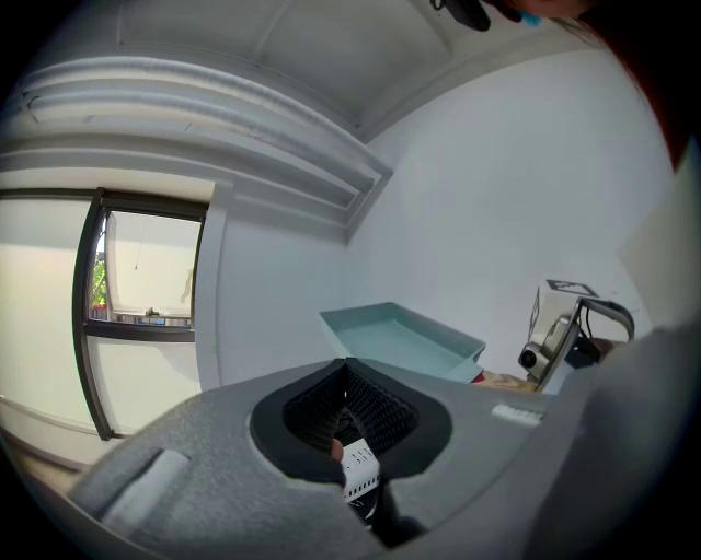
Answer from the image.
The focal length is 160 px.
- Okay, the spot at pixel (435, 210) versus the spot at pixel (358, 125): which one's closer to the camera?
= spot at pixel (435, 210)
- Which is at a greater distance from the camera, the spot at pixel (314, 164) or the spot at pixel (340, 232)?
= spot at pixel (340, 232)
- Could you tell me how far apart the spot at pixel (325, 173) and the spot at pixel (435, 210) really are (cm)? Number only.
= 83.5
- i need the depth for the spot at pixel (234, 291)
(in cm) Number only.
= 84.4
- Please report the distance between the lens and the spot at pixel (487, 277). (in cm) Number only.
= 61.7
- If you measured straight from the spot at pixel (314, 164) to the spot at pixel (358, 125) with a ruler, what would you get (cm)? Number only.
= 112.4
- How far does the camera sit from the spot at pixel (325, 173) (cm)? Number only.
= 112.3
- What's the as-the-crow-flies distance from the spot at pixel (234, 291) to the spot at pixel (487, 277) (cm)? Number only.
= 130.9
